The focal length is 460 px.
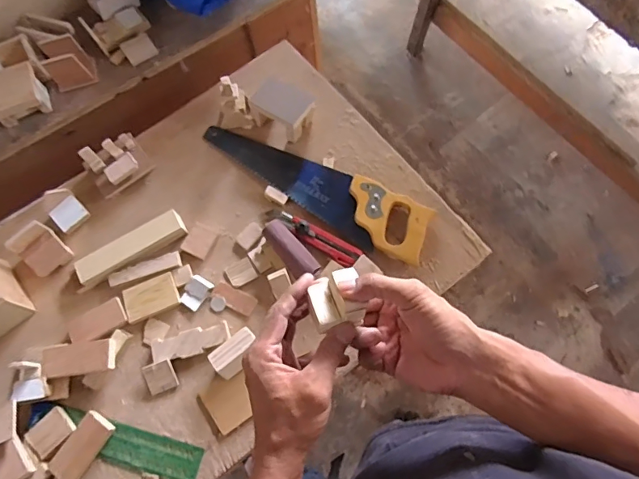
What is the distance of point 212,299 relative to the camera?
679mm

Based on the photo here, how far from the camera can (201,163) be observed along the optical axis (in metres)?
0.765

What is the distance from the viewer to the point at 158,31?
2.825 ft

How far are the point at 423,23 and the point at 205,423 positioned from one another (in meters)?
1.456

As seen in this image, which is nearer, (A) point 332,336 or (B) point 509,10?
(A) point 332,336

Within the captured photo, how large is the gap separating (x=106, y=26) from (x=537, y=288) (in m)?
1.326

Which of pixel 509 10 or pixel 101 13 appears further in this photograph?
pixel 509 10

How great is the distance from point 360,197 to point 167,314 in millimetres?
339

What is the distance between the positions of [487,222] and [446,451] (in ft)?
4.105

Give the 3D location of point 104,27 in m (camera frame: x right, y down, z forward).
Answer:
(-0.385, -0.380, 0.820)

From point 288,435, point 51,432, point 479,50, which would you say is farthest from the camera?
point 479,50

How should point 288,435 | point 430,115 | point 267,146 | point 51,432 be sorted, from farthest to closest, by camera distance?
point 430,115 > point 267,146 > point 51,432 > point 288,435

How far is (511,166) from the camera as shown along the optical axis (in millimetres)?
1598

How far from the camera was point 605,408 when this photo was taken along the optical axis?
0.336m

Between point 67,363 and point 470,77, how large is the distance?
1.595 m

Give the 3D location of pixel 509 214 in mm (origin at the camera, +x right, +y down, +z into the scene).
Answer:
(634, -85, 1524)

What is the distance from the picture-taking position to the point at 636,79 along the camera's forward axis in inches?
65.73

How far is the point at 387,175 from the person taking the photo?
28.87 inches

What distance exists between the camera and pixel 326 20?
1.774 meters

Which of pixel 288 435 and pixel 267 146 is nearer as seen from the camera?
pixel 288 435

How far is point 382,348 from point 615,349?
1.255m

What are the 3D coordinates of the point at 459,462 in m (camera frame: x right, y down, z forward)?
(0.112, 0.179, 0.369)

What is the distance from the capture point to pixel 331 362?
1.239 ft
